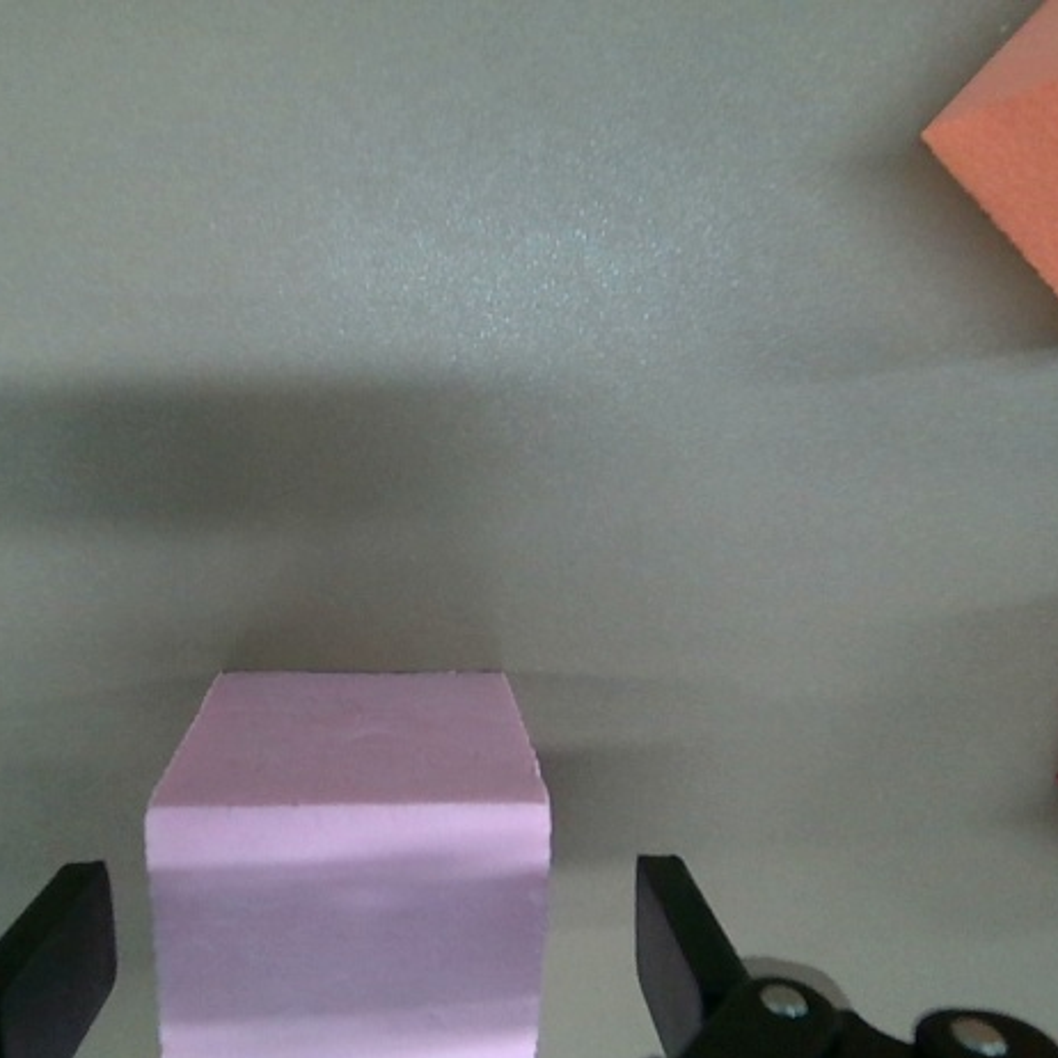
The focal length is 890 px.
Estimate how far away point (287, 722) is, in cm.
15.5
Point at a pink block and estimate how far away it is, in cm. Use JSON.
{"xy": [349, 825], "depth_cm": 12.6}
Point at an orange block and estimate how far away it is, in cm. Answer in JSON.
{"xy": [1052, 136], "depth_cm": 14.0}
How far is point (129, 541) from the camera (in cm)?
17.3
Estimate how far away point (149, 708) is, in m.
0.180
